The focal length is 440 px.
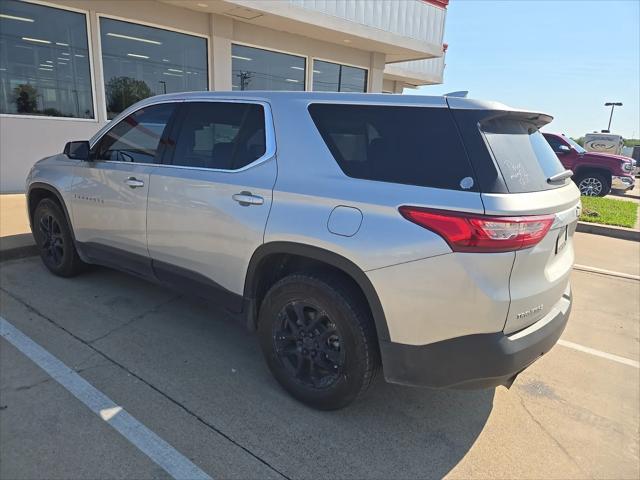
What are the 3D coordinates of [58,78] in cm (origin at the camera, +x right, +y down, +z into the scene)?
(-497, -307, 828)

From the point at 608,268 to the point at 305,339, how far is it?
5.62 metres

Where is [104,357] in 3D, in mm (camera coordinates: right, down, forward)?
(-1557, 849, 3150)

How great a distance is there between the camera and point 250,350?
11.2ft

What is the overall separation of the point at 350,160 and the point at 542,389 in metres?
2.16

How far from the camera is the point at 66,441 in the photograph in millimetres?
2336

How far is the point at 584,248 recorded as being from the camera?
743 cm

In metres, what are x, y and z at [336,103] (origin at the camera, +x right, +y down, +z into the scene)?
(0.10, -0.84, 2.67)

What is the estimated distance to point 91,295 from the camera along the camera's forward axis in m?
4.20

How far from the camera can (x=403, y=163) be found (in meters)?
2.31

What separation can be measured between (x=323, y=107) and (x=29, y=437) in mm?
2490

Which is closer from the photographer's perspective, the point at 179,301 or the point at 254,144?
the point at 254,144

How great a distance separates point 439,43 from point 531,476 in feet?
43.9

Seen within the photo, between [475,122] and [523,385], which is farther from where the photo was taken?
[523,385]

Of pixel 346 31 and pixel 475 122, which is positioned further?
pixel 346 31

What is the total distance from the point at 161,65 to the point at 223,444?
919cm

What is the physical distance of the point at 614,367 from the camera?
3.49 meters

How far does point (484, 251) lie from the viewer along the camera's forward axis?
79.8 inches

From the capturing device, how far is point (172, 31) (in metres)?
9.49

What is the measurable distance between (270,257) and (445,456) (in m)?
1.53

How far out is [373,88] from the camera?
46.3 feet

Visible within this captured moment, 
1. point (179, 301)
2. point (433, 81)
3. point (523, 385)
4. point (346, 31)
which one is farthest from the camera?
point (433, 81)

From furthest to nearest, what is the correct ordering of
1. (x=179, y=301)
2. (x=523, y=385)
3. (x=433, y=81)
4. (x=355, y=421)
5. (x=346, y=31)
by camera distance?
(x=433, y=81)
(x=346, y=31)
(x=179, y=301)
(x=523, y=385)
(x=355, y=421)
